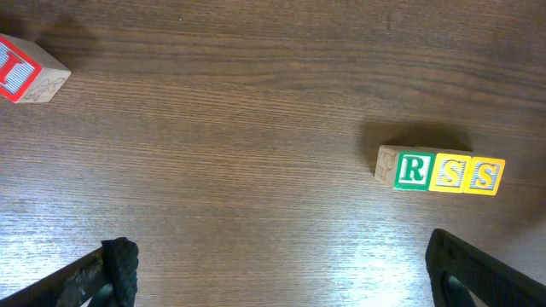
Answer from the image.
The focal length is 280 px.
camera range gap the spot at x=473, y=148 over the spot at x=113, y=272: 166mm
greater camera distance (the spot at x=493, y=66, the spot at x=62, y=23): the spot at x=493, y=66
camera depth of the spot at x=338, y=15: 211mm
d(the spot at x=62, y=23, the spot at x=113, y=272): 194mm
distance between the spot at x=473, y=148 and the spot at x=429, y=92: 69mm
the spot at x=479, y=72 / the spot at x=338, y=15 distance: 133mm
